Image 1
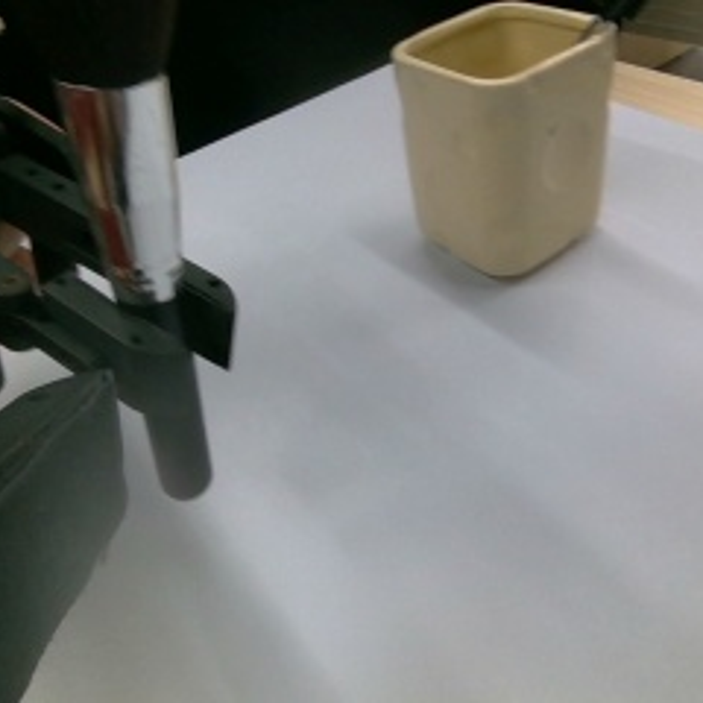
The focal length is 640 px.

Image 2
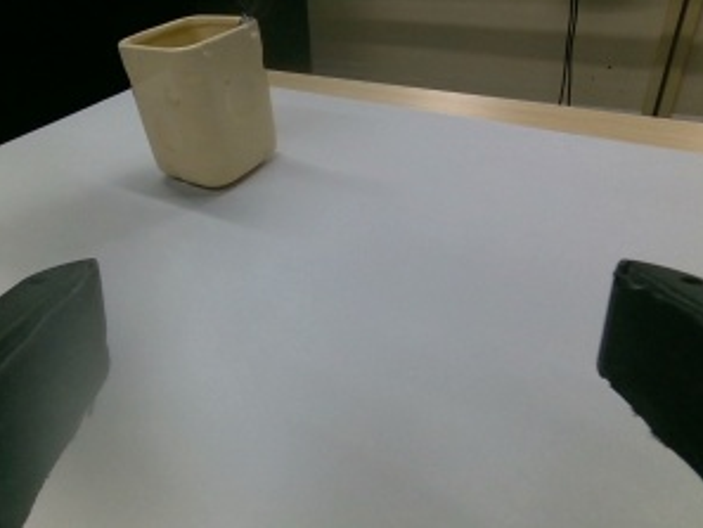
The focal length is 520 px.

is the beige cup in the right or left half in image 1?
Right
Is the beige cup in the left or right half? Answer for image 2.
Left
